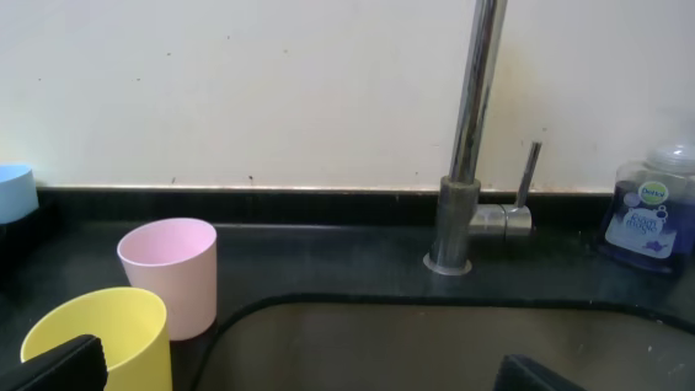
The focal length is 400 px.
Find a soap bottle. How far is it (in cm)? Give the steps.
Position in the image: (647, 234)
Edges: (638, 267), (673, 145)
Size in the image = √((673 - 638)² + (267 - 145)²) = 127 px
True size ≈ 12.2 cm
Depth = focal length · true size / size in the image = 400 · 12.2 / 127 = 38.4 cm
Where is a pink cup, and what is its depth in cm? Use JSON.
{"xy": [169, 247], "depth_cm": 35.6}
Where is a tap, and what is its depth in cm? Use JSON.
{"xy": [466, 219], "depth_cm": 38.4}
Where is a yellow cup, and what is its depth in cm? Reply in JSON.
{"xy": [119, 314], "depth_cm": 27.2}
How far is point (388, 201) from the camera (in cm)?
48.7
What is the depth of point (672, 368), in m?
0.301
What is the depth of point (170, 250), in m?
0.356
